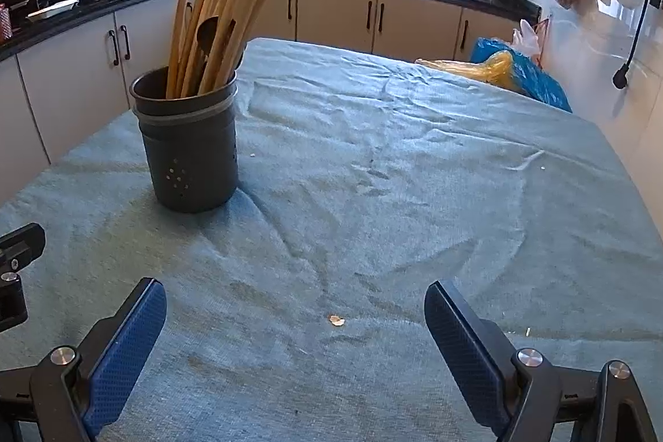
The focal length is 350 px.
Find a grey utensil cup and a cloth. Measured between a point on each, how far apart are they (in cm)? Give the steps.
Grey utensil cup: at (187, 136), depth ≈ 23.3 cm
Cloth: at (386, 177), depth ≈ 32.4 cm
Gap in the image plane ≈ 16.1 cm
Depth gap = 32.4 - 23.3 = 9.1 cm
Distance = √(gap in the image plane² + depth gap²) = √(16.1² + 9.1²) = 18.5 cm
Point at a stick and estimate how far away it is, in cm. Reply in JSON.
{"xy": [178, 45], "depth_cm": 26.2}
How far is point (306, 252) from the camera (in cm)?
25.1
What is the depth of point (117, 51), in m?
1.036
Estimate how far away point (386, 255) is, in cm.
25.1
